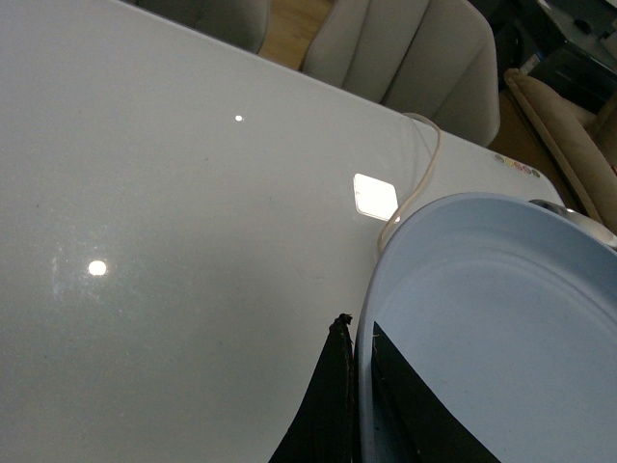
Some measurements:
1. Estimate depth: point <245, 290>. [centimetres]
Around 37.7 cm
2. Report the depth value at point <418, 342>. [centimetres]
Around 12.7 cm
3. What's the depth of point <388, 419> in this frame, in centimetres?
Around 7.2 cm
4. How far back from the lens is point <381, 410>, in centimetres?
Around 7.6 cm
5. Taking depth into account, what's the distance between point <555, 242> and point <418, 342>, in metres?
Around 0.089 m
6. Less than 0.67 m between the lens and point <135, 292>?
Yes
